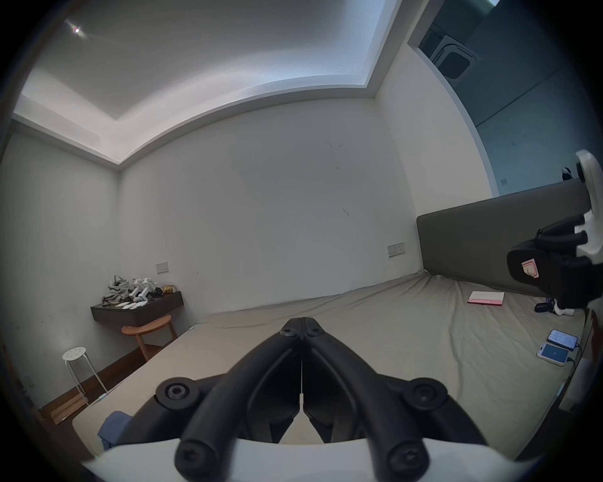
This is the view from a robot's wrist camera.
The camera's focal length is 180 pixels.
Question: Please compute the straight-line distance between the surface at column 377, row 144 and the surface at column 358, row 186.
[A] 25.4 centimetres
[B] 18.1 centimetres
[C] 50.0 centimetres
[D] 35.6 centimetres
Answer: C

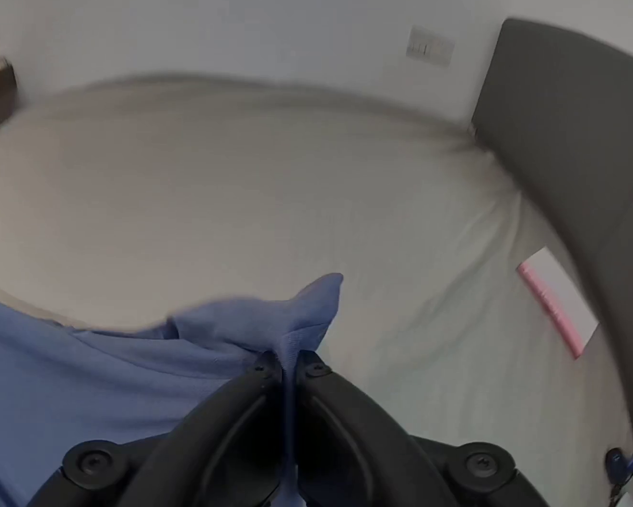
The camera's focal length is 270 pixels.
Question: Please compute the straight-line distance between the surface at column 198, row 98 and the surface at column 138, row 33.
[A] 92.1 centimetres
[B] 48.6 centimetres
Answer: B

